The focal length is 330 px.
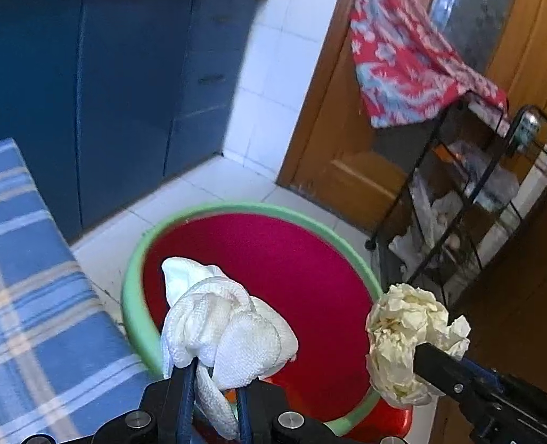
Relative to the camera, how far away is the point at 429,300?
0.182 meters

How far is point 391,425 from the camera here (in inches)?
10.33

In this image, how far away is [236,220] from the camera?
0.346 m

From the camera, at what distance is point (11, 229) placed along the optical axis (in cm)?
19.4

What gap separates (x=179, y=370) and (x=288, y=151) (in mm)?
1296

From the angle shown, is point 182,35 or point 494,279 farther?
point 494,279

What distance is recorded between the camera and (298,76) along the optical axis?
1183 mm

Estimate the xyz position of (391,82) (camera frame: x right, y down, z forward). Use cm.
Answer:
(38.5, -45.0, 93.7)

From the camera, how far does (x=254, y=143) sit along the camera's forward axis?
1401 millimetres

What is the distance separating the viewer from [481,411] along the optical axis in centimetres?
10.6

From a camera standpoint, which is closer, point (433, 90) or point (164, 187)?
point (433, 90)

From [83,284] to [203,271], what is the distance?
10.8 centimetres

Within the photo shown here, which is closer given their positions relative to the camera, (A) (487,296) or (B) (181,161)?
(A) (487,296)

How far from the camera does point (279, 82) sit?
122.3 centimetres

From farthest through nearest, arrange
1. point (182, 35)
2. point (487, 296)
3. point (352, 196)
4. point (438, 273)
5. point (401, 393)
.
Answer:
1. point (352, 196)
2. point (438, 273)
3. point (487, 296)
4. point (182, 35)
5. point (401, 393)

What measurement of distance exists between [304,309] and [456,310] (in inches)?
37.70

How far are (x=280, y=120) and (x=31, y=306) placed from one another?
1253 mm

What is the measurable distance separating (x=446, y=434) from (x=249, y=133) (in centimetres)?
131.8

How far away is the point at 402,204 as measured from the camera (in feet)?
3.938

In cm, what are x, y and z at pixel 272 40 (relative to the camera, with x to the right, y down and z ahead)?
(2.5, -70.8, 114.0)

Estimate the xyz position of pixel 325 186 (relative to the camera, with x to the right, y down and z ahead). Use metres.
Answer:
(0.218, -0.149, 1.356)

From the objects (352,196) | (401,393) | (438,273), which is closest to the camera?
(401,393)

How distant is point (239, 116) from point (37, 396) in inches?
53.39
